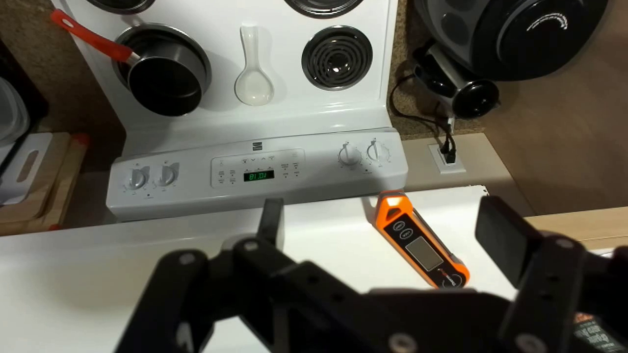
Looking through the camera, the spot at (x=289, y=48) is about 90.1 centimetres away.
By my estimate, the spot at (x=108, y=316) is 36.5 centimetres from the camera.
The spot at (x=370, y=37) lies at roughly 91.3 centimetres from the camera.
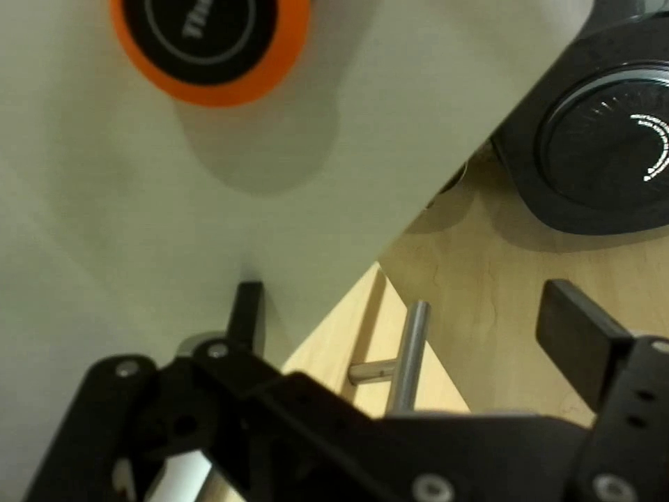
Looking through the camera, the spot at (x=218, y=237) is about 14.7 centimetres away.
By my estimate, the spot at (x=194, y=114) is 13.0 centimetres from the camera.
The spot at (x=651, y=20) lies at roughly 44.5 centimetres from the camera.
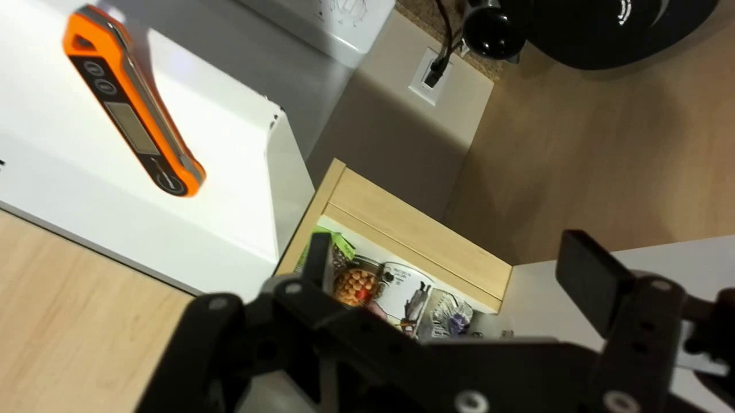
Looking through the camera, the spot at (x=671, y=82) is about 52.2 centimetres away.
By my estimate, the spot at (x=246, y=308) is 11.3 centimetres from the camera.
The spot at (x=26, y=219) lies at roughly 37.8 centimetres from the camera.
